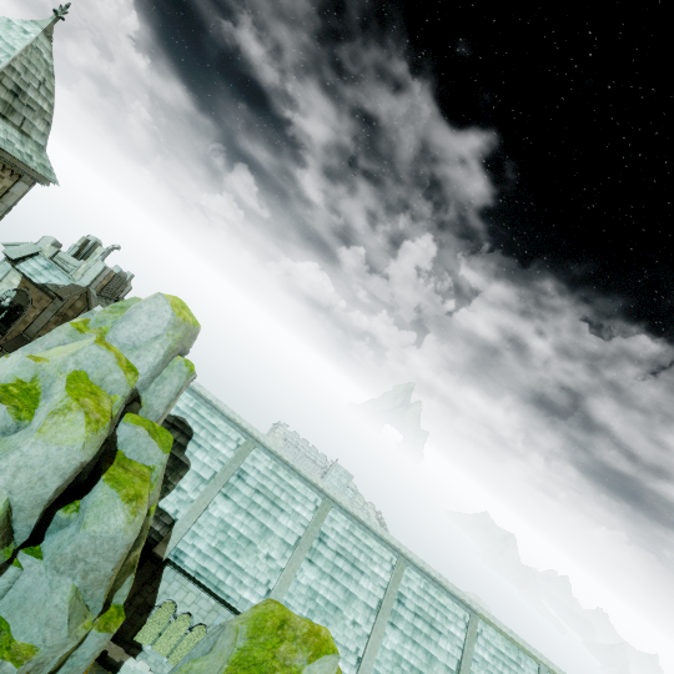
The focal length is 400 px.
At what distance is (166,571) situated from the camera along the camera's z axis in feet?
64.5

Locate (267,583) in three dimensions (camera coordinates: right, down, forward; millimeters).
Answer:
(-3547, 12861, 20798)

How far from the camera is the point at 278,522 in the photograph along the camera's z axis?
22.8m

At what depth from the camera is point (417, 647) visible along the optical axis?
22.2m

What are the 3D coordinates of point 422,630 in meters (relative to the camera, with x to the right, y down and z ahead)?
(5.05, 17.26, 22.78)

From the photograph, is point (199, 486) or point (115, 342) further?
point (199, 486)

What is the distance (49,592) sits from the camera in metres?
10.9

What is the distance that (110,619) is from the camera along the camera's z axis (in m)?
12.5

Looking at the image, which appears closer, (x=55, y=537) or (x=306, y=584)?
(x=55, y=537)

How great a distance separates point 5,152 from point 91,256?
17.6 m

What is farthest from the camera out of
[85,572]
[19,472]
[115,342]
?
[115,342]

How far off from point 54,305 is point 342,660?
28501mm

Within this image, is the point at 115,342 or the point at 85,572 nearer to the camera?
the point at 85,572

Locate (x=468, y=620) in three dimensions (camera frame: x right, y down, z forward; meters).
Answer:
(8.32, 17.88, 24.26)

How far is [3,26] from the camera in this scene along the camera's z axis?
17410 millimetres

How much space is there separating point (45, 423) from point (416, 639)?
22.7m

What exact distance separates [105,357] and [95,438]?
107 inches

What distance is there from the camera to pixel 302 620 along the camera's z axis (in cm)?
1187

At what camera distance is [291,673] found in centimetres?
1060

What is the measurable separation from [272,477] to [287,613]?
12164 mm

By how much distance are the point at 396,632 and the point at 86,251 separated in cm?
3533

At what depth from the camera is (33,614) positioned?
10.9 meters

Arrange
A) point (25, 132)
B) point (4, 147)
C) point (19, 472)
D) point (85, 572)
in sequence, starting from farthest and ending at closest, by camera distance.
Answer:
1. point (25, 132)
2. point (4, 147)
3. point (85, 572)
4. point (19, 472)
